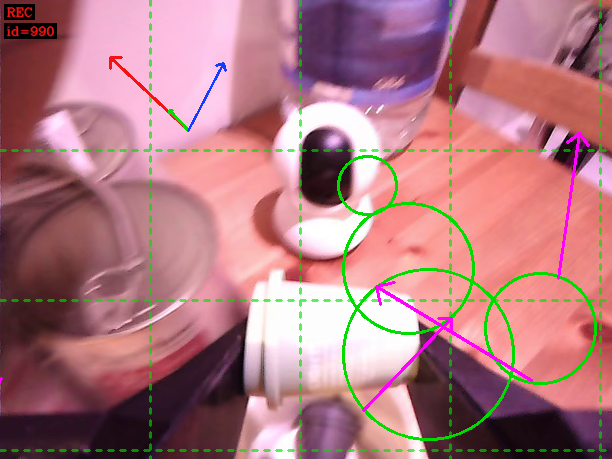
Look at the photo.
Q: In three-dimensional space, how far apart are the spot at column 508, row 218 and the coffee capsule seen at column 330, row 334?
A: 0.338 metres
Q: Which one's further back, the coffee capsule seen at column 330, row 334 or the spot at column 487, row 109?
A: The spot at column 487, row 109
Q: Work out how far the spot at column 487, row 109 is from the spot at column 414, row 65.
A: 0.554 metres
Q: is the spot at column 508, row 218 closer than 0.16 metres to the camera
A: No
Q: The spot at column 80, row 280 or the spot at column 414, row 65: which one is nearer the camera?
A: The spot at column 80, row 280
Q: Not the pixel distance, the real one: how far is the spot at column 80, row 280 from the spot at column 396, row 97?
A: 0.288 metres
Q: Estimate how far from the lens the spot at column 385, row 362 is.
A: 0.101 metres
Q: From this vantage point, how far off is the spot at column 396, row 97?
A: 0.376 metres
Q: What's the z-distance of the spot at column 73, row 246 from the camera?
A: 0.213 metres
